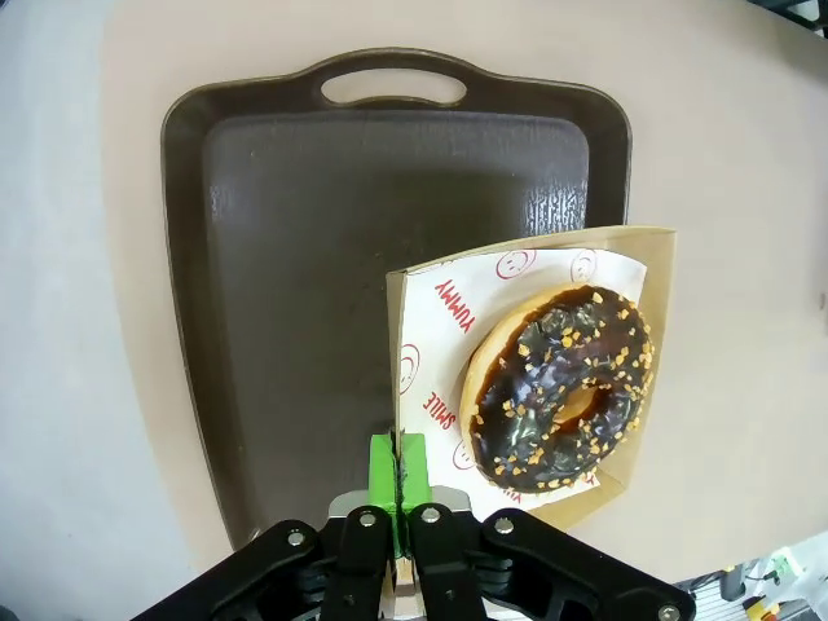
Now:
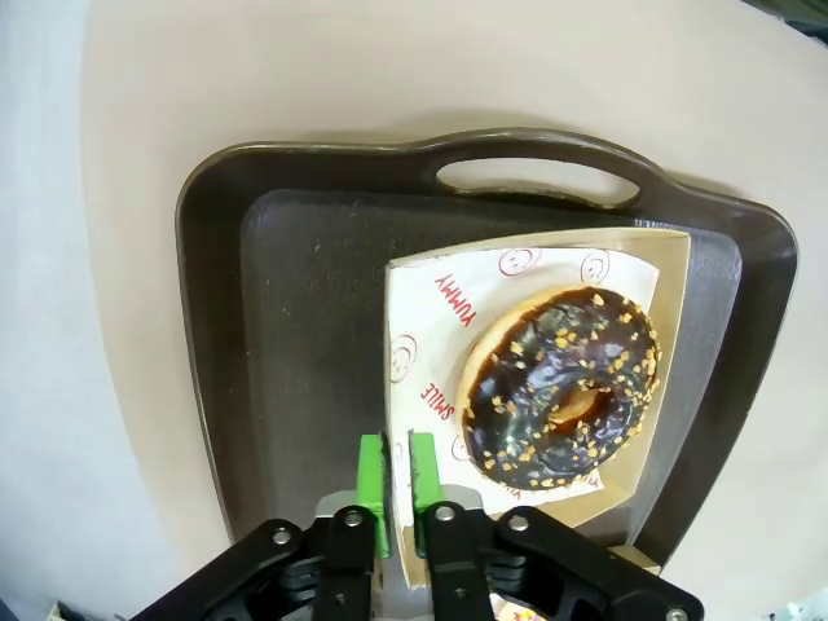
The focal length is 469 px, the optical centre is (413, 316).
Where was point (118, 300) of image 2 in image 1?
[118, 213]
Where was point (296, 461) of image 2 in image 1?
[244, 331]
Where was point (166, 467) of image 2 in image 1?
[147, 355]
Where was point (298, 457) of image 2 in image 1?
[245, 327]
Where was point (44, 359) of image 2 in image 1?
[60, 272]
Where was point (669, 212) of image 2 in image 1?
[500, 101]
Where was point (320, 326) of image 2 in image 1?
[255, 212]
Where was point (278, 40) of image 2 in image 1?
[223, 26]
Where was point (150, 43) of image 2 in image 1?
[144, 36]
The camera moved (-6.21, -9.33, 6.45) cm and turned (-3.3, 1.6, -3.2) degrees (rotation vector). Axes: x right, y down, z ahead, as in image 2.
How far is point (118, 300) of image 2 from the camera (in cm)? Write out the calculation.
In image 1: (118, 213)
Lens distortion: too large to triangulate
Estimated depth ≈ 20.7 cm
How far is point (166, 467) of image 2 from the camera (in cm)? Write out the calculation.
In image 1: (147, 355)
Lens distortion: too large to triangulate
Estimated depth ≈ 25.0 cm
